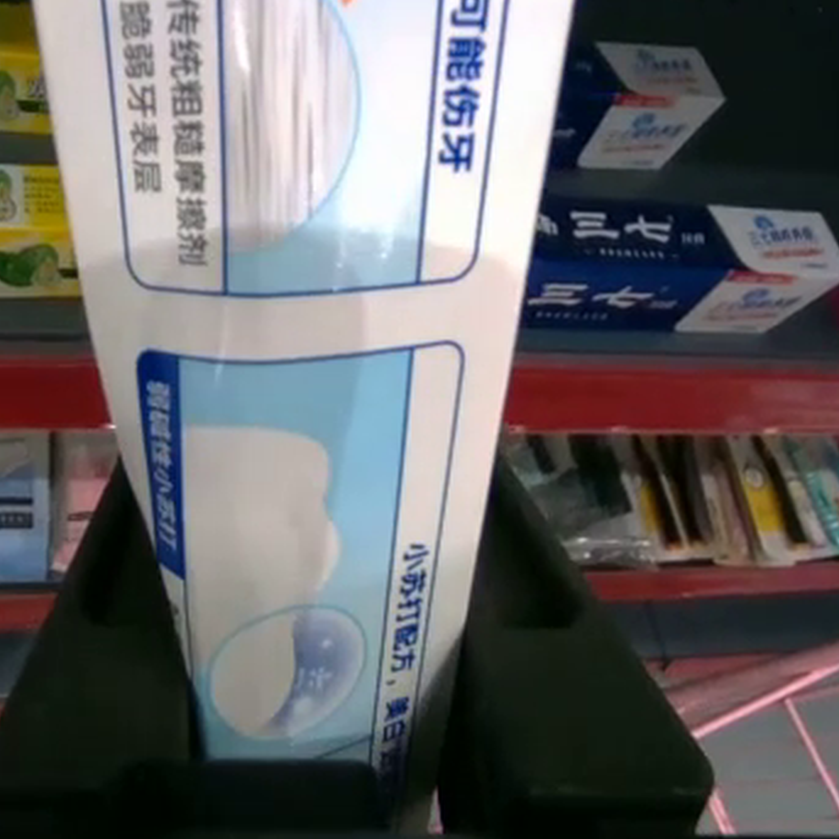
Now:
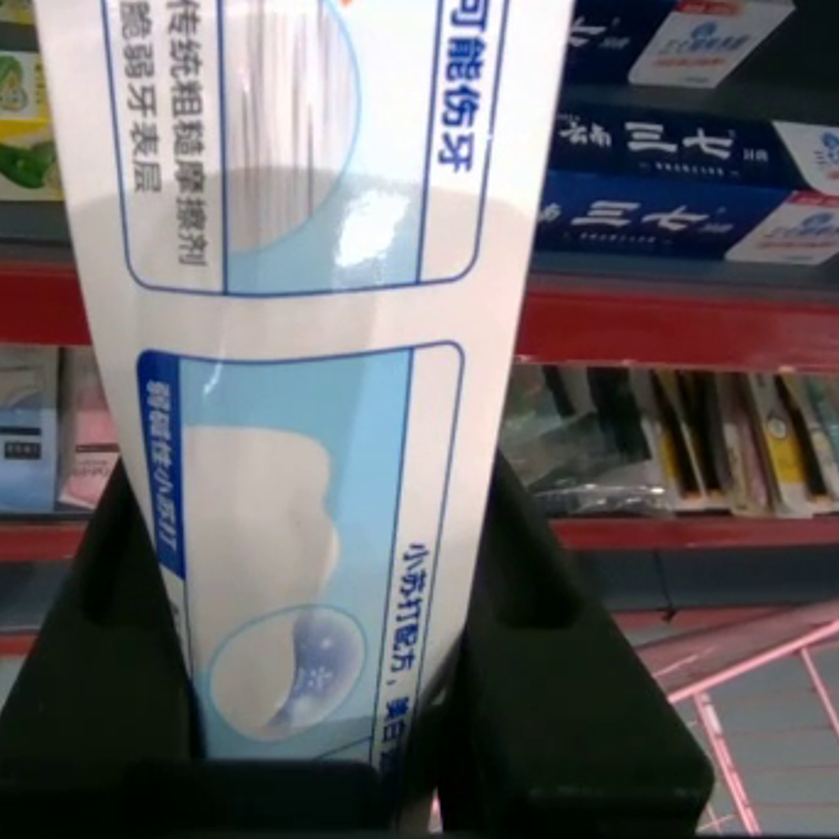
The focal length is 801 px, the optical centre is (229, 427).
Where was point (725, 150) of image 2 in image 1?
[664, 234]
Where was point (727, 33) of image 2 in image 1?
[665, 122]
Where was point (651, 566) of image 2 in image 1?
[644, 616]
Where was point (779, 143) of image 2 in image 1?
[714, 226]
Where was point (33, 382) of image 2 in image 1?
[25, 453]
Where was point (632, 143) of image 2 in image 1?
[577, 231]
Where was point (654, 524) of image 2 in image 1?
[640, 575]
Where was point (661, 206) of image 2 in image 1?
[608, 287]
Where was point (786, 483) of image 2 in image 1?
[765, 531]
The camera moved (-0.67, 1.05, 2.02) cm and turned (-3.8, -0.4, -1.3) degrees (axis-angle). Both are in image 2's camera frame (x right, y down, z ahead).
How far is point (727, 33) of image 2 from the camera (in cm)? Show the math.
In image 1: (665, 122)
Lens distortion: too large to triangulate
Estimated depth ≈ 41.0 cm
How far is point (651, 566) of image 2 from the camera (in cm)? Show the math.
In image 1: (644, 616)
Lens distortion: small
With the camera's turn undone = (644, 616) rotated by (3.8, 0.4, 1.3) degrees = (642, 571)
Shift in x = 642 − 651 = -9 px, too small to triangulate
Estimated depth ≈ 126.6 cm
